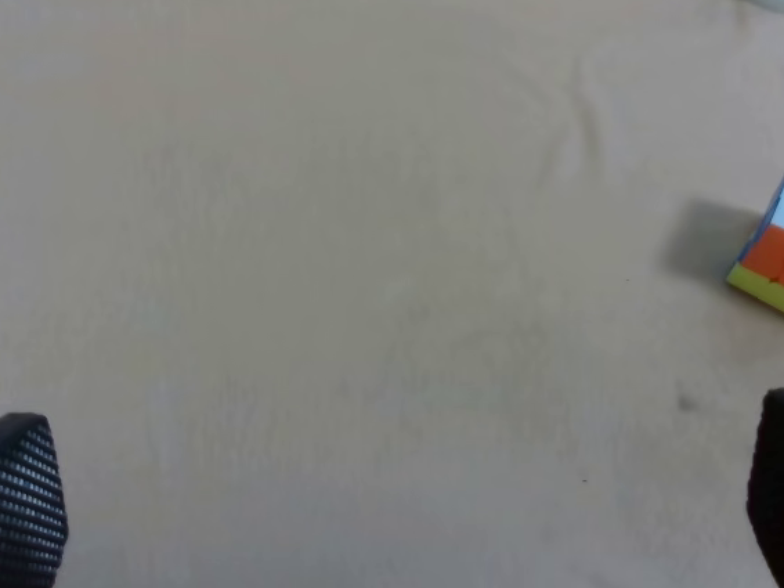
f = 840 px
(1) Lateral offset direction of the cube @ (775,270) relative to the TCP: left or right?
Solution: That's right.
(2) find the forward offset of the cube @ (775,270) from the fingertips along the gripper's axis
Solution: Looks like 0.272m.
